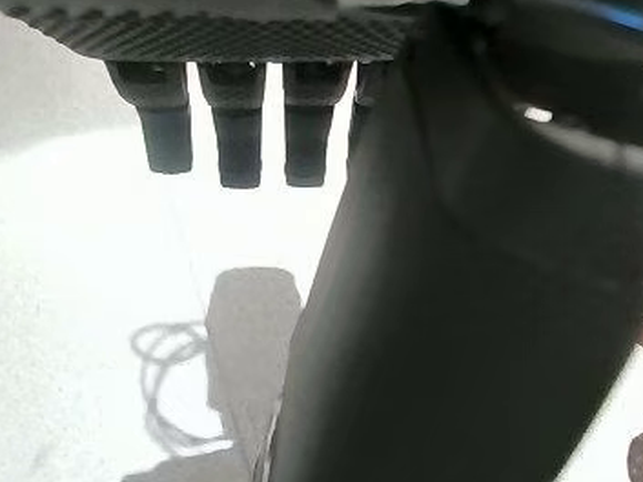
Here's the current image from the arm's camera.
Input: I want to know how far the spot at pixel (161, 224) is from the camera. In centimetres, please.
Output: 63.3 centimetres
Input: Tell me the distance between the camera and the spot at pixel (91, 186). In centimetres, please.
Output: 64.0 centimetres
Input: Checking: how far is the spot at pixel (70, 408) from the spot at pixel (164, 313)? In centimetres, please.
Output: 12.6 centimetres
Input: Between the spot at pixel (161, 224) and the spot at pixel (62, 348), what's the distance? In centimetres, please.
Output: 15.8 centimetres
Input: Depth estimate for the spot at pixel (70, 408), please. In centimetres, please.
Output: 58.2 centimetres
